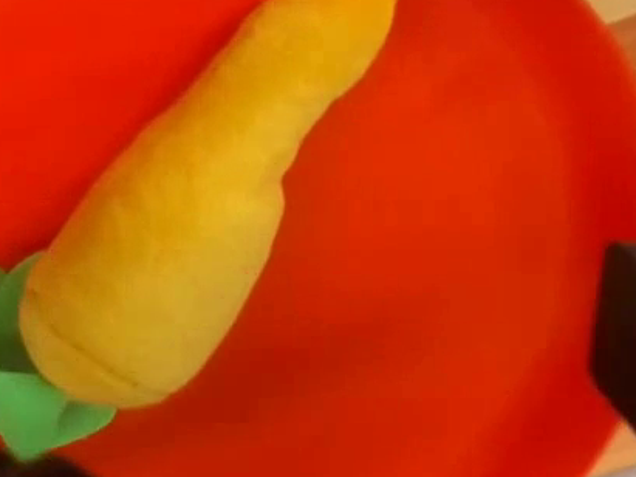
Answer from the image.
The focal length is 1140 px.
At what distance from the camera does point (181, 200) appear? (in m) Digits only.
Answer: 0.252
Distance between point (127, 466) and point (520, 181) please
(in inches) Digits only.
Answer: 4.6
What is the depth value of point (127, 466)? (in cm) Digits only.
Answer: 28.4
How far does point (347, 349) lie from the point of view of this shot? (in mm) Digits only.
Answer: 289
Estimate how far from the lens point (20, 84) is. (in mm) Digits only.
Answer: 254
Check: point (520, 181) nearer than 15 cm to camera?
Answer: no
